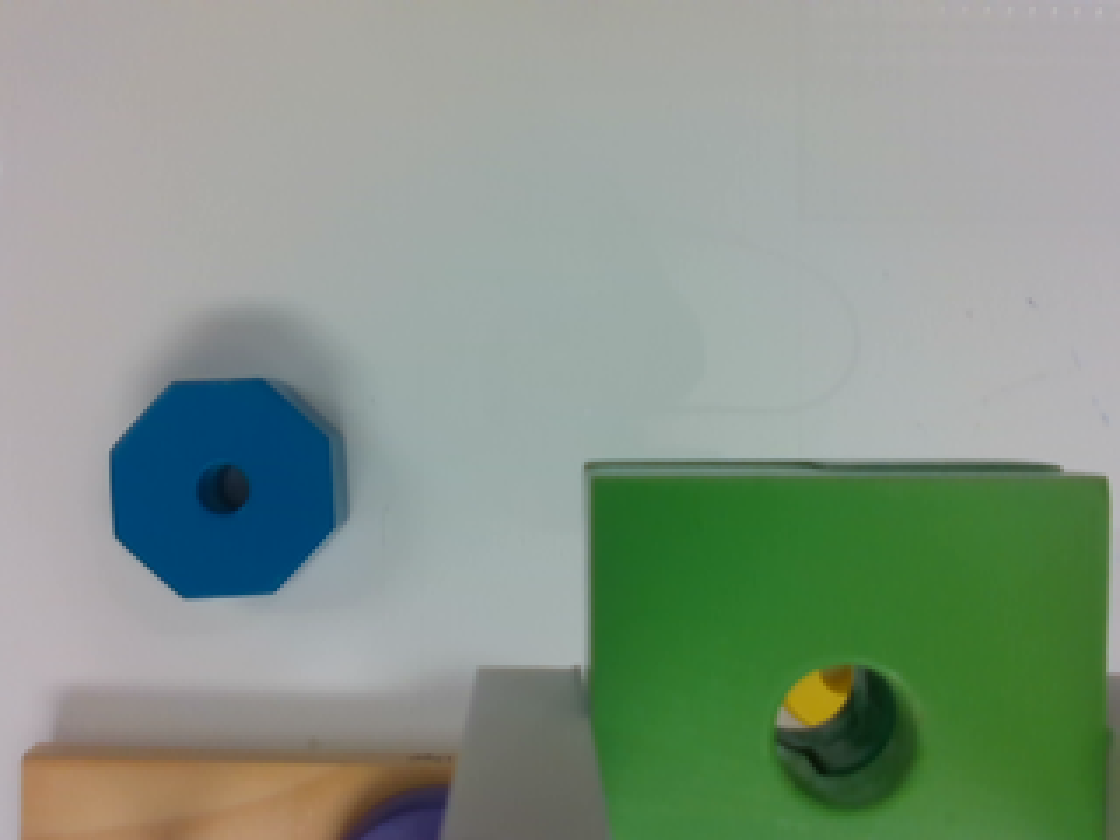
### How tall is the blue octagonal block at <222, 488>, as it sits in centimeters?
Its top is 2.8 centimeters up.

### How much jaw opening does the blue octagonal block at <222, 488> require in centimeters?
Around 7.2 centimeters across.

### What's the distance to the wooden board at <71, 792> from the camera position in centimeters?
It's about 35.6 centimeters away.

